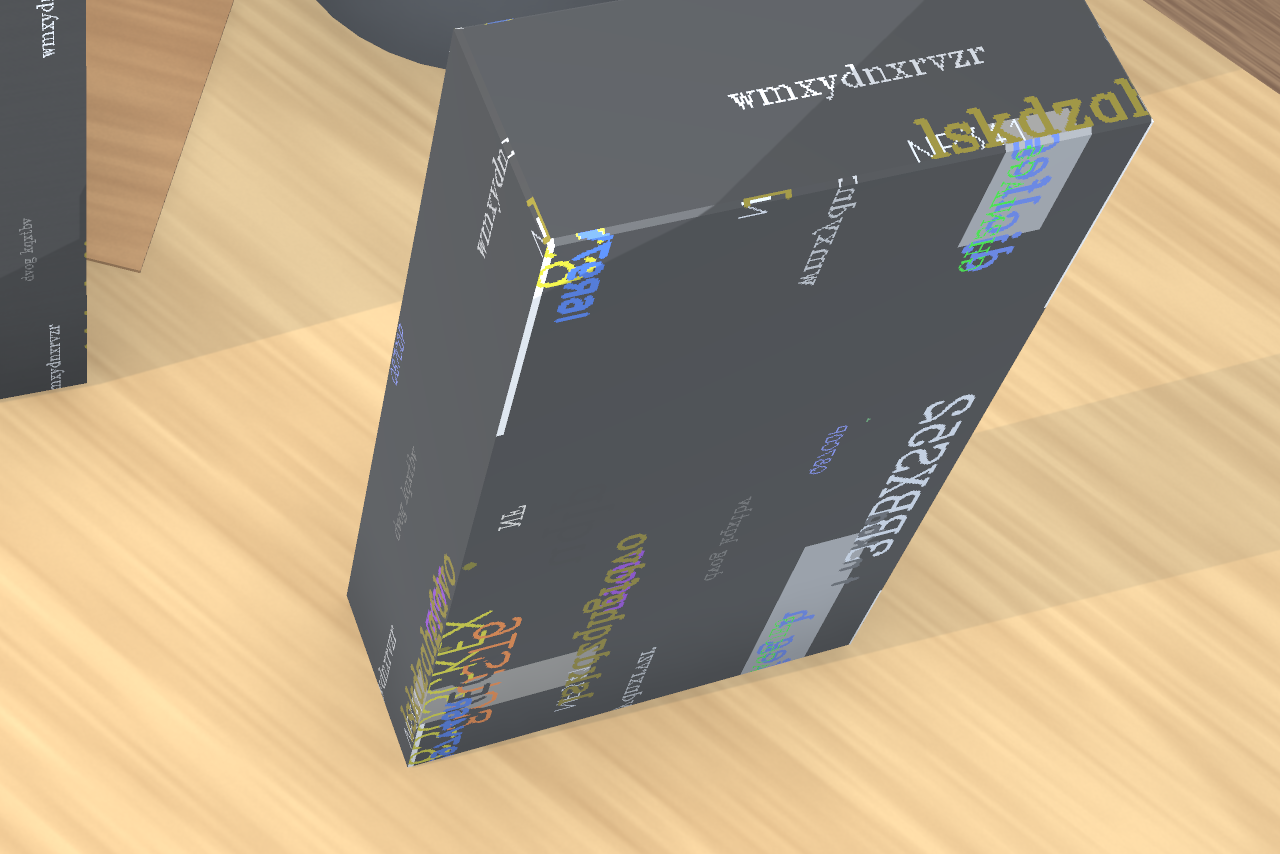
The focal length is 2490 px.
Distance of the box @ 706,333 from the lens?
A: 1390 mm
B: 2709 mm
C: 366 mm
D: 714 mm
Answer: C
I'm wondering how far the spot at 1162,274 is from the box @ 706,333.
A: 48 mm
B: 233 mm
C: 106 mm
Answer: B
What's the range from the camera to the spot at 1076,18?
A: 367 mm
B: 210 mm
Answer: A
